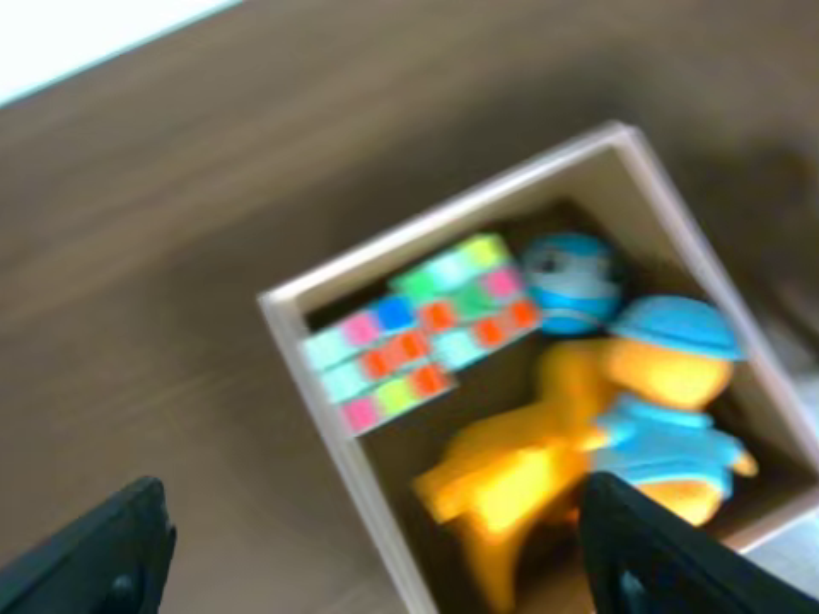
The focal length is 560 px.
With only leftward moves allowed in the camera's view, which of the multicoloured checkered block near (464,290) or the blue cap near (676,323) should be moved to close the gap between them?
the blue cap
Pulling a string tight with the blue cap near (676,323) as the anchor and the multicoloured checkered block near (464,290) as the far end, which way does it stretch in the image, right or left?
left
